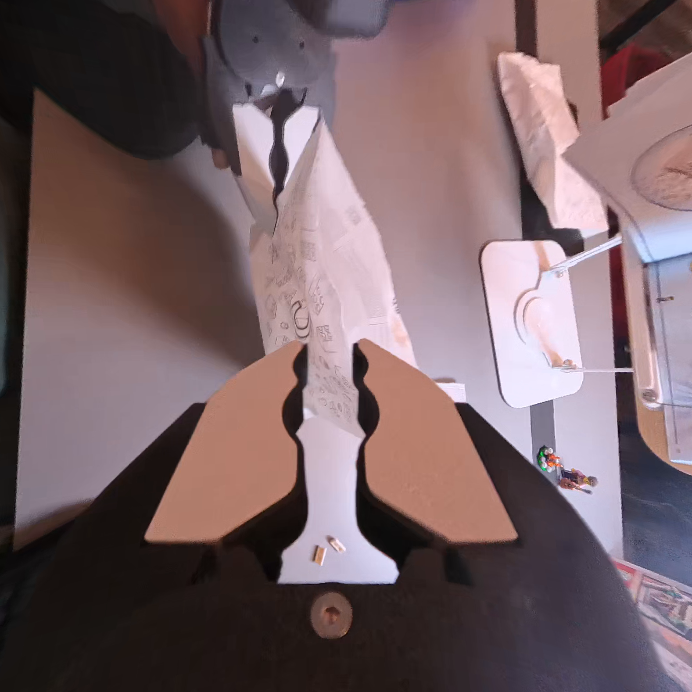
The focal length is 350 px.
Seen from the camera, the spot at (182,131) lies at a depth of 32.5 cm.
The depth of the spot at (59,335) is 27.7 cm.
Judging by eye, the spot at (281,278) is 24.5 cm from the camera.
Of the spot at (228,504) and the spot at (436,656), the one farther from the camera is the spot at (228,504).
In the depth comparison of the spot at (10,155) and the spot at (330,611), the closer one is the spot at (330,611).
